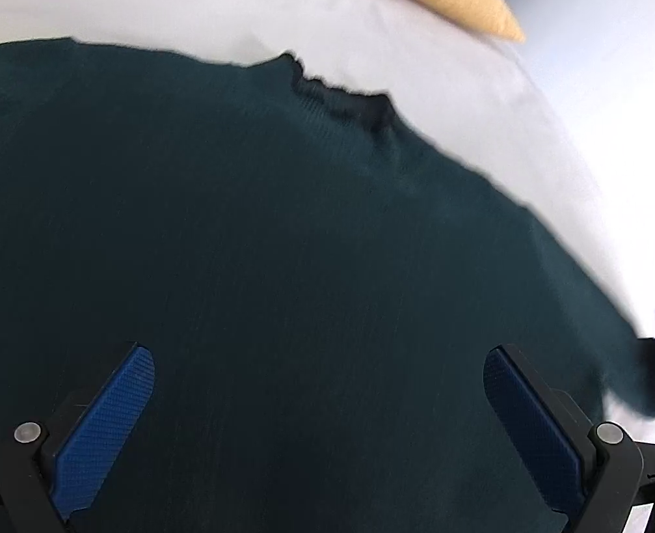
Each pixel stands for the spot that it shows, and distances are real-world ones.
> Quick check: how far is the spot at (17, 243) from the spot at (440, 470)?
approximately 240 mm
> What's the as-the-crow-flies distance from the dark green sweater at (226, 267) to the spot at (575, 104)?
approximately 1900 mm
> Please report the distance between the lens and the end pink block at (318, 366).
no end pink block in view
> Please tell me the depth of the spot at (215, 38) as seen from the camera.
approximately 291 mm
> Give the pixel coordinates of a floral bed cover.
no floral bed cover visible
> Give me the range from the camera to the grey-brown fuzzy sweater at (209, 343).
not in view
